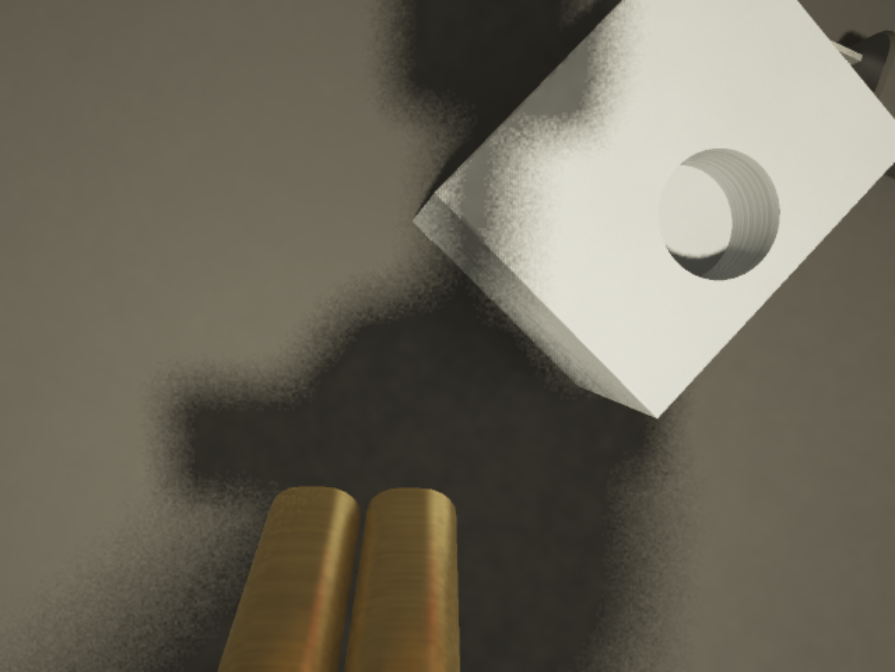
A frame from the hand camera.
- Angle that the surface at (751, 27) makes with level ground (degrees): 0
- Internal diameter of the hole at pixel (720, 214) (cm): 2.5
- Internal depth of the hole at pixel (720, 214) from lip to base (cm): 1.6
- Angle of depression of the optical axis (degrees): 81
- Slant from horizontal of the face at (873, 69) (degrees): 90
